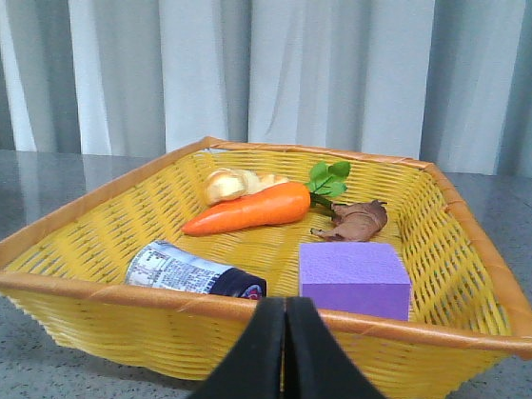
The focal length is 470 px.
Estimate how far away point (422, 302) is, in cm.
34.6
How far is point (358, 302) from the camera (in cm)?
26.2
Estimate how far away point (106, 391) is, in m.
0.272
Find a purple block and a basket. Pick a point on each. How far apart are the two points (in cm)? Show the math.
Purple block: pixel (360, 278), depth ~ 26.1 cm
Basket: pixel (60, 269), depth ~ 29.3 cm
Gap across the image ~ 18.1 cm
Depth gap = 29.3 - 26.1 = 3.2 cm
Total distance = sqrt(gap across the image**2 + depth gap**2) = sqrt(18.1**2 + 3.2**2) = 18.4 cm
